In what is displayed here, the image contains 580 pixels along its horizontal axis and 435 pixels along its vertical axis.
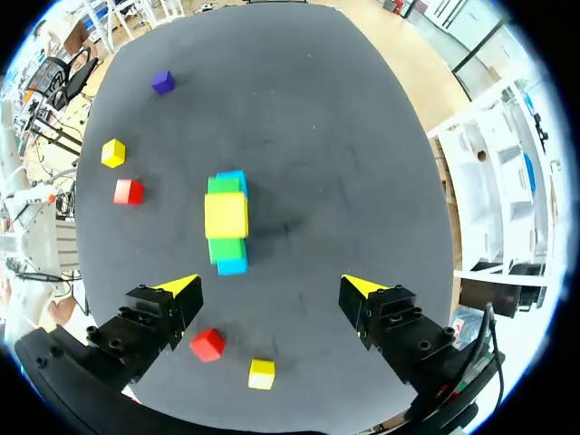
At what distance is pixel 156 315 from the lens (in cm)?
5.8

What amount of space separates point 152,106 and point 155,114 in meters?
0.024

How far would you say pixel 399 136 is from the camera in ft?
0.812

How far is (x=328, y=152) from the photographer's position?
237 millimetres

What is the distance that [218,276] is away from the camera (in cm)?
21.3

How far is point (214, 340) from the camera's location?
0.186m

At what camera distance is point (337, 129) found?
0.242 meters

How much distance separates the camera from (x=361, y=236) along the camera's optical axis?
22.7 cm

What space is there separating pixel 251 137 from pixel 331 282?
0.210 metres

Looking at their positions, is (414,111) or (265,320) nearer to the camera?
(265,320)

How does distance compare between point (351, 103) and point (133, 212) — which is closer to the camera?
point (133, 212)

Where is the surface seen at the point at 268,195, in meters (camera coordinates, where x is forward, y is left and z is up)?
(0.228, 0.011, 0.019)

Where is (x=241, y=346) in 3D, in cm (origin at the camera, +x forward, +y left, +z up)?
(20.4, 4.8, -17.8)

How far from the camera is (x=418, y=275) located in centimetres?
22.5

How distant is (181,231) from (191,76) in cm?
25.9

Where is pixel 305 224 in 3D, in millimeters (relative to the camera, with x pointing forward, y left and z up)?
(226, -33, -15)

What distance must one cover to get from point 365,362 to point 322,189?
27.7 cm

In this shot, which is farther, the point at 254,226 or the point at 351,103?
the point at 351,103

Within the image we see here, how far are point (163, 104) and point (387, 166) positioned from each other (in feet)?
1.185

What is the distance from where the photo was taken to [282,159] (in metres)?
0.233

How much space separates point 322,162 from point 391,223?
12.7 cm
